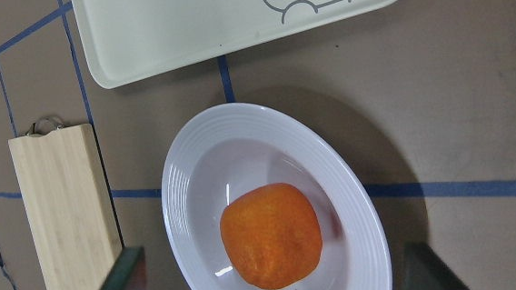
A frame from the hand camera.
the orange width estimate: 6.9 centimeters
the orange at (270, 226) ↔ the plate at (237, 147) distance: 7.9 centimeters
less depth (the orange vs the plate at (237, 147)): the orange
